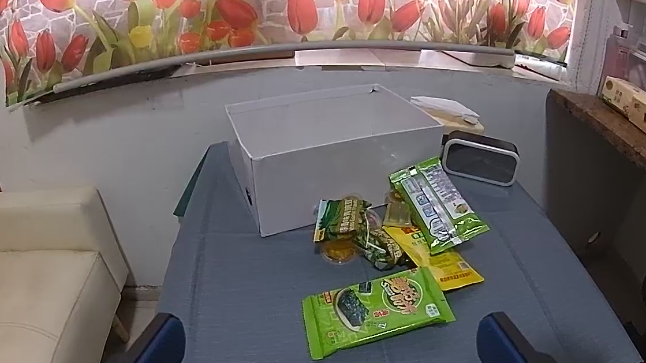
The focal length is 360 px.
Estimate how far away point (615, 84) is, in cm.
67.5
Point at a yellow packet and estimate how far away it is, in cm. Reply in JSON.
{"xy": [450, 270], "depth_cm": 40.5}
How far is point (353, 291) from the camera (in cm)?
37.8
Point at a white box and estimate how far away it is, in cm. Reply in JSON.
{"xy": [299, 150], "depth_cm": 41.9}
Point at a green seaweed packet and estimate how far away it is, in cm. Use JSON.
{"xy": [386, 306], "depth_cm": 35.8}
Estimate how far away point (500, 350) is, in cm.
9.3
